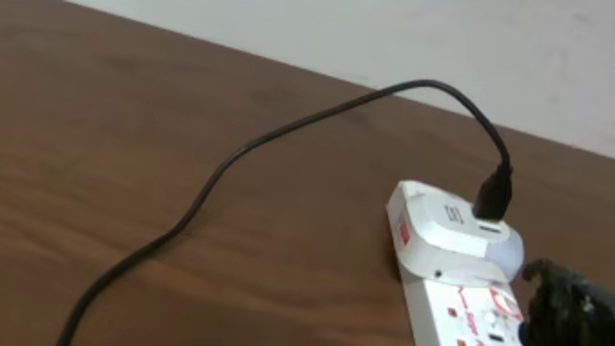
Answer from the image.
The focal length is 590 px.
straight-line distance the point at [265, 53] to the point at [505, 69] (millimeters):
242
farther from camera (the point at [253, 76] vs the point at [31, 234]):
point at [253, 76]
the point at [144, 109] depth (millimeters):
434
